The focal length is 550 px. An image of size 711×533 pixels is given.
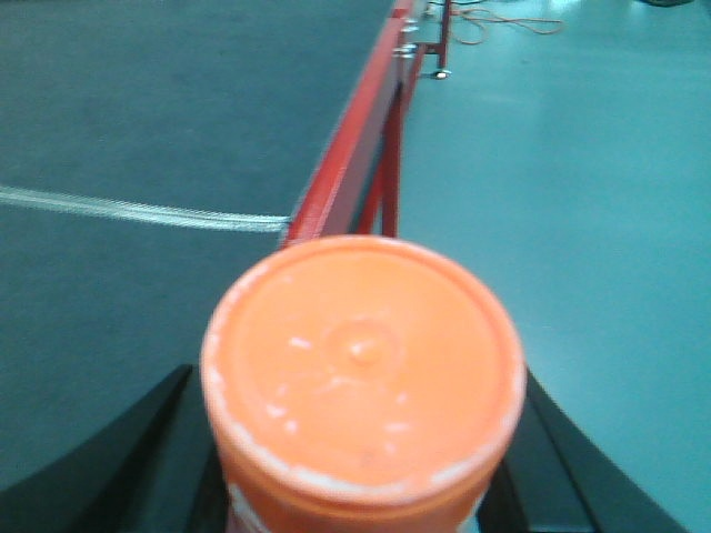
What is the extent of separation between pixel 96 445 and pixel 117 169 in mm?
676

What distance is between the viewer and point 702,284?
1748 mm

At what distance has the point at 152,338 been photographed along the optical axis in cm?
48.0

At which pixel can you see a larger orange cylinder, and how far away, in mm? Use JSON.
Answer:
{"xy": [361, 355], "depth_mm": 87}

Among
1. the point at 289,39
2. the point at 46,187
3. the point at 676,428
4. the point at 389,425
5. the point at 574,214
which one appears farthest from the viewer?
the point at 574,214

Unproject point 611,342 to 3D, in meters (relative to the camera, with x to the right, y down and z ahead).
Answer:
(0.795, 0.297, 1.629)

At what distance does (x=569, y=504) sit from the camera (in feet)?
0.248

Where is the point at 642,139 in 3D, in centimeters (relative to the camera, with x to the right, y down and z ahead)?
(134.5, -46.0, 247.2)

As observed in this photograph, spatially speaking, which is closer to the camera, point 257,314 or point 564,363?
point 257,314

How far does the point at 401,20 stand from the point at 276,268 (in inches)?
37.67

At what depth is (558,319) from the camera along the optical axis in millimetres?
1695

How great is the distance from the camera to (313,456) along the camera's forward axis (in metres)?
0.075

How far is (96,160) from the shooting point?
71.7 centimetres

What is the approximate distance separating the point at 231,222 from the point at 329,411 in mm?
545

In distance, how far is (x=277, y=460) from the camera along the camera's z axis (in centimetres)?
7.4

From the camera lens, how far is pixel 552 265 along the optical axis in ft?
6.107

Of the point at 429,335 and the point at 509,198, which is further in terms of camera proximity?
the point at 509,198
